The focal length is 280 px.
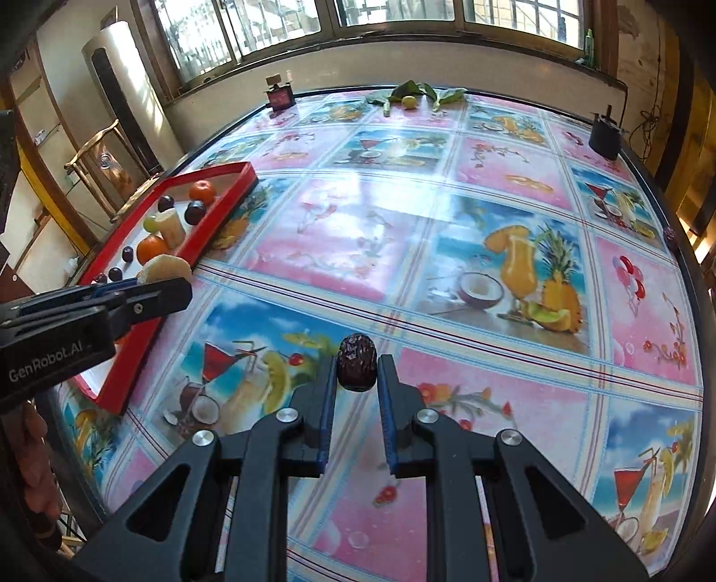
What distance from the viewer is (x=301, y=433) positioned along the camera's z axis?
0.229 ft

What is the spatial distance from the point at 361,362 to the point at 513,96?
2.089ft

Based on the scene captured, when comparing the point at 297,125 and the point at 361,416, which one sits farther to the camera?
the point at 297,125

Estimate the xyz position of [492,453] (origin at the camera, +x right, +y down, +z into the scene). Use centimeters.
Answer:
(3.8, 4.4, 6.0)

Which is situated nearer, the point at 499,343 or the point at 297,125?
the point at 499,343

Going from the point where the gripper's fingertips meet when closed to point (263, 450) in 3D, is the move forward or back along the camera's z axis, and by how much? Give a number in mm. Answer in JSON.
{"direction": "back", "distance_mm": 70}

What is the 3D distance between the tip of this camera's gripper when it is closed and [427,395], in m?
0.04

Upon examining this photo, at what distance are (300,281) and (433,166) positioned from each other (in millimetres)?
180

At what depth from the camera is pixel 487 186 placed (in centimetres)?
22.3

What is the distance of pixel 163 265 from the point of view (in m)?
0.12

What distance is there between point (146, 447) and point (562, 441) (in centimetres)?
26.8

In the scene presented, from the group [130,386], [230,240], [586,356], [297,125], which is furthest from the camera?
[297,125]

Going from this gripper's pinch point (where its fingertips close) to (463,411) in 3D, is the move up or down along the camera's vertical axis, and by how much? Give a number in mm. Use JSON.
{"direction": "down", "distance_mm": 24}

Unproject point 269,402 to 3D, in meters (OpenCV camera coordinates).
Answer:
(-0.050, 0.063, 0.148)

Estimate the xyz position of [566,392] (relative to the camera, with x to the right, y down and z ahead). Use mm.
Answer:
(122, 56, 117)

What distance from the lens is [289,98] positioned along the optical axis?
480mm

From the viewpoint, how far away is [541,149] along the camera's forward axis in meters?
0.26

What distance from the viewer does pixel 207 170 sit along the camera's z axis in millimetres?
296

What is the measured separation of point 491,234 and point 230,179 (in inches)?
11.51

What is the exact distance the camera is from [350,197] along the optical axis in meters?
0.24

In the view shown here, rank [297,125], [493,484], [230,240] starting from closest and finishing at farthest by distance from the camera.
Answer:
1. [493,484]
2. [230,240]
3. [297,125]

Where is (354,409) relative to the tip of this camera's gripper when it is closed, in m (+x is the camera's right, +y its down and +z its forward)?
(-0.001, 0.025, 0.009)

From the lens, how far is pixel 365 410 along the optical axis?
13.7 cm

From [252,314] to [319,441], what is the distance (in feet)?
0.45

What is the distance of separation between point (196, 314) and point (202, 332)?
0.02 meters

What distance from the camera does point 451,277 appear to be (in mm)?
175

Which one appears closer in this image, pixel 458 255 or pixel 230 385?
pixel 230 385
